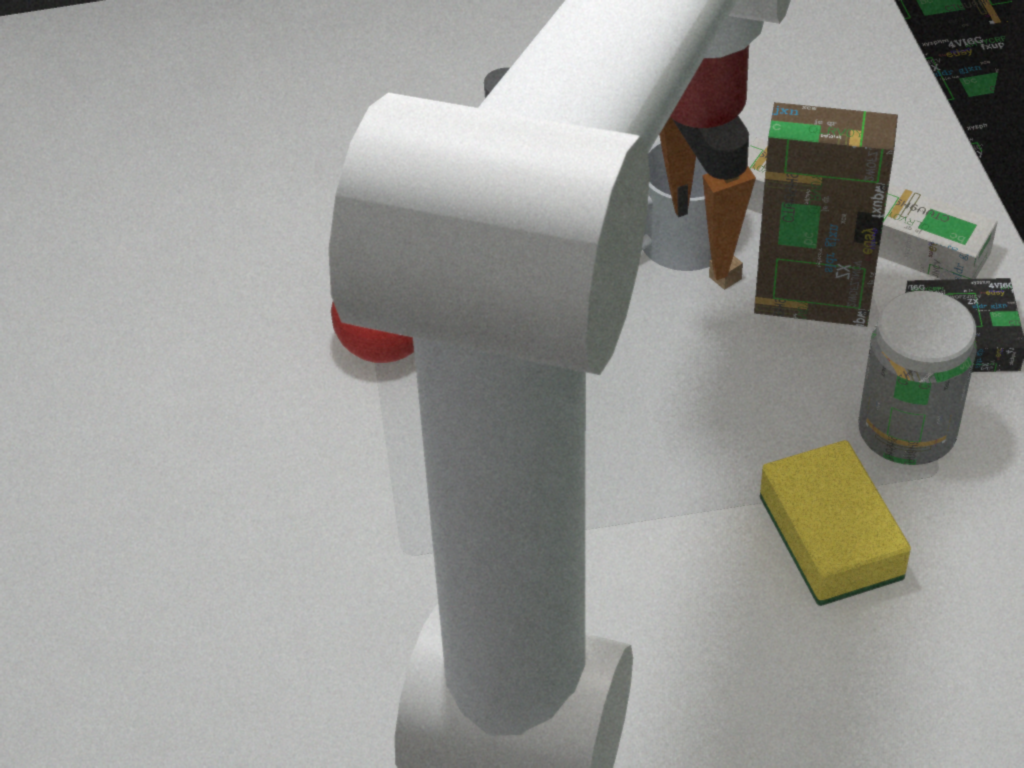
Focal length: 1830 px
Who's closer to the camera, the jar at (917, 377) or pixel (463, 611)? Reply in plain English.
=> Measured from the camera, the closer of the jar at (917, 377) and pixel (463, 611) is pixel (463, 611).
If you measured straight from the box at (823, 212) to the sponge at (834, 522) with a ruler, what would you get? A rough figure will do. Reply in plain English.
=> From the box at (823, 212) to the sponge at (834, 522) it is 0.2 m.
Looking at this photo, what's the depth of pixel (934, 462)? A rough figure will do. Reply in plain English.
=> The depth of pixel (934, 462) is 1.3 m.
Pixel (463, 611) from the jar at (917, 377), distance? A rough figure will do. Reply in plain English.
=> The jar at (917, 377) lies at a distance from pixel (463, 611) of about 0.5 m.
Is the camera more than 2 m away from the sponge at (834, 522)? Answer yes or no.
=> No.
